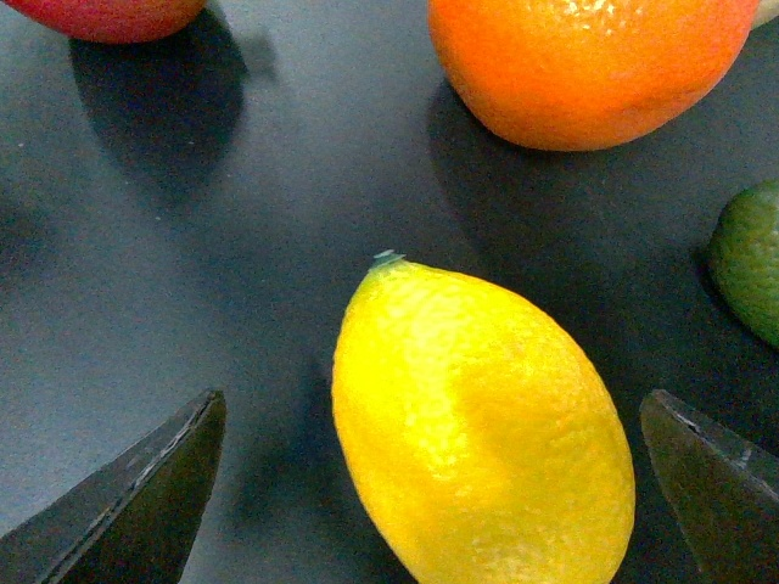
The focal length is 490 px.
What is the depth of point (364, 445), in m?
0.098
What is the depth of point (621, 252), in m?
0.179
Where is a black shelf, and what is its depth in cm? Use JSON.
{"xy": [146, 243], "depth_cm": 15.7}
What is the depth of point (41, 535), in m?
0.061
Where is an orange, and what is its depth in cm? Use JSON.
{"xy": [584, 61], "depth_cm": 12.0}
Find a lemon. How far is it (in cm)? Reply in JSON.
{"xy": [480, 426], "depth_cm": 8.8}
